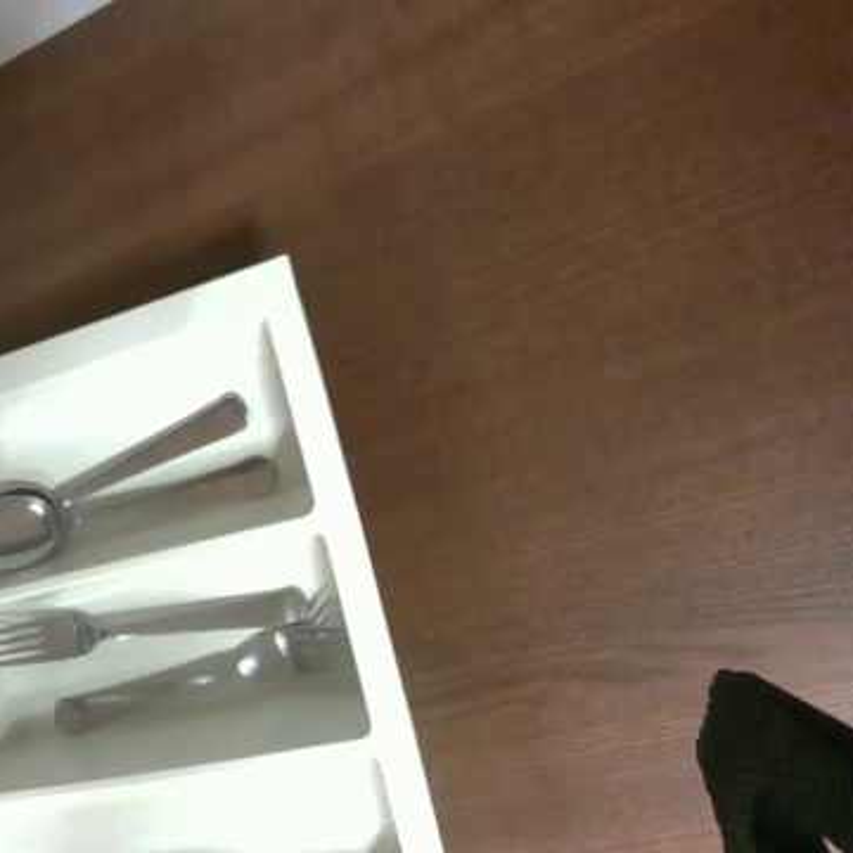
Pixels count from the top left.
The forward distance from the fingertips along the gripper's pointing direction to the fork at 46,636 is 26.9 centimeters.
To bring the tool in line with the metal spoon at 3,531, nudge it left.
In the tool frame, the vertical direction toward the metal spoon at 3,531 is down.
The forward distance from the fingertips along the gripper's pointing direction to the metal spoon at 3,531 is 28.7 centimeters.
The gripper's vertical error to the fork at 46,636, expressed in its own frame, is 21.6 centimeters down.
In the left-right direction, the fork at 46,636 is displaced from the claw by 16.2 centimeters to the left.
